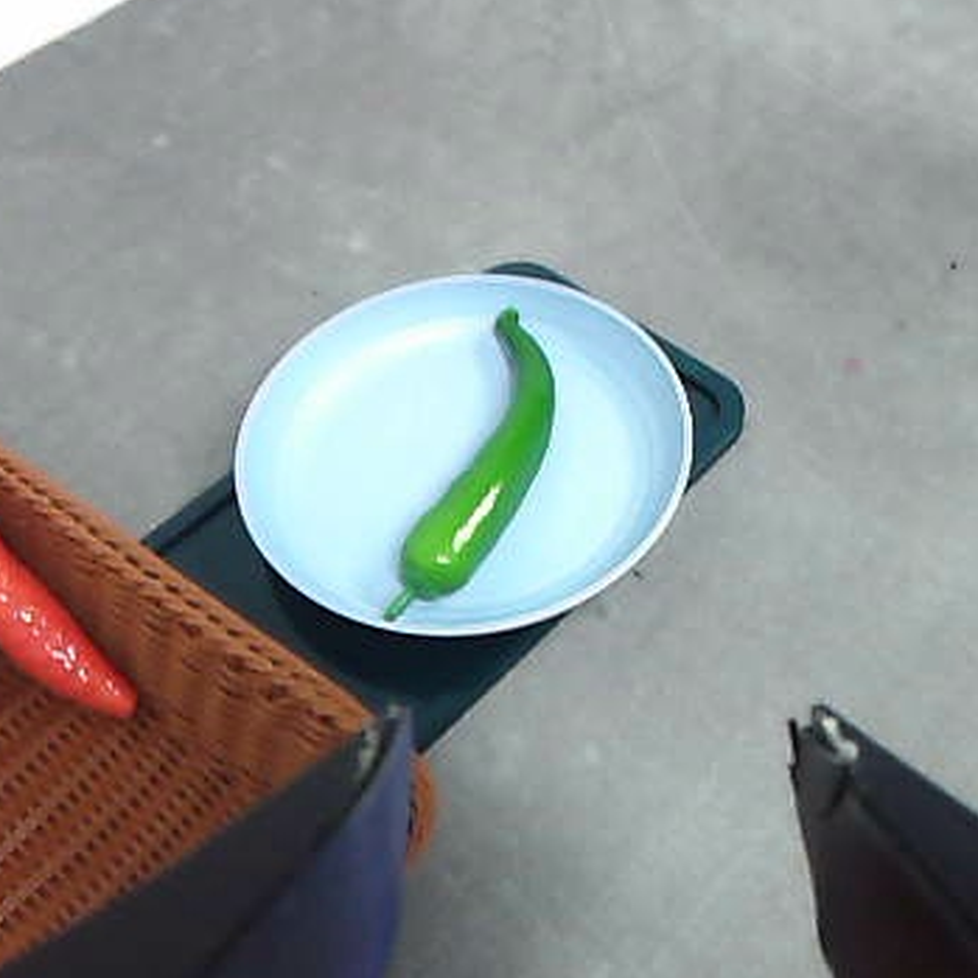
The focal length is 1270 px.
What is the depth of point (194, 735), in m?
0.484
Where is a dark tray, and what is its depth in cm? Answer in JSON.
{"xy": [432, 676], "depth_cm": 51.3}
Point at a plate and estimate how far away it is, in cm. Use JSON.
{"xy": [382, 402], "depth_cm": 60.0}
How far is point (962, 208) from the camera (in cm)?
67.4
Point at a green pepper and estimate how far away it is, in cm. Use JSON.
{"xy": [458, 533], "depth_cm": 53.0}
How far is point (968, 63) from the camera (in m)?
0.747
